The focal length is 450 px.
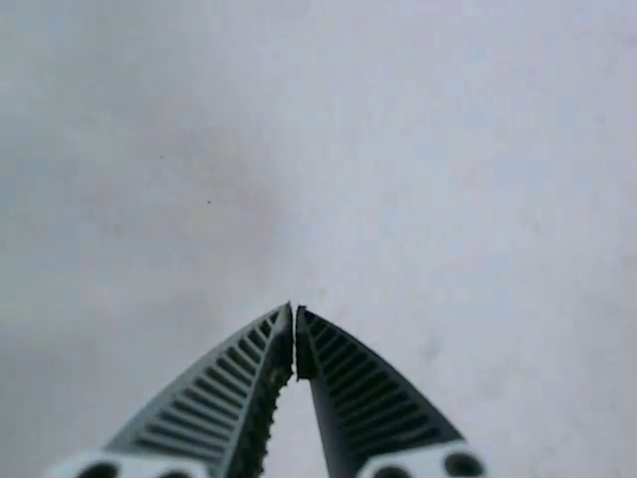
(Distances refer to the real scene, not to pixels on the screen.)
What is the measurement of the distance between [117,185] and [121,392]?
6.7 cm

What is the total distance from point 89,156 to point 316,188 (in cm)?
7.5

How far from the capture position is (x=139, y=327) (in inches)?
5.76

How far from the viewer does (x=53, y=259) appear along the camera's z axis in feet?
0.47

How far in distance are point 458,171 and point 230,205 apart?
0.08 m

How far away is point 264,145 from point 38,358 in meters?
0.10

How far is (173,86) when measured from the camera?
150 mm

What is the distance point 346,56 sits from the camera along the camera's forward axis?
0.15 meters

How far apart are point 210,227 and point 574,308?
12.9cm

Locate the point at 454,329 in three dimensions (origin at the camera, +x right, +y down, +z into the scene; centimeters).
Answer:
(4.6, 2.9, 15.5)

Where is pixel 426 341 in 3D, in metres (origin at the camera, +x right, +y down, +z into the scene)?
(0.037, 0.033, 0.154)

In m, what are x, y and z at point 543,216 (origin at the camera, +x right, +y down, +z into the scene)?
(0.079, -0.009, 0.159)

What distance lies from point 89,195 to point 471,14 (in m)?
0.14

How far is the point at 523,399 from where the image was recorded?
0.511 ft

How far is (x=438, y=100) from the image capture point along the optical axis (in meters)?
0.16

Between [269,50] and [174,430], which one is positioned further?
[269,50]

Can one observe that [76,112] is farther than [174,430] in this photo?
Yes

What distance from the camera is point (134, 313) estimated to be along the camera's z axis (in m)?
0.15

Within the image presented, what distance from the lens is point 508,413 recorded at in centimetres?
15.5

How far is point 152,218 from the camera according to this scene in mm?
148
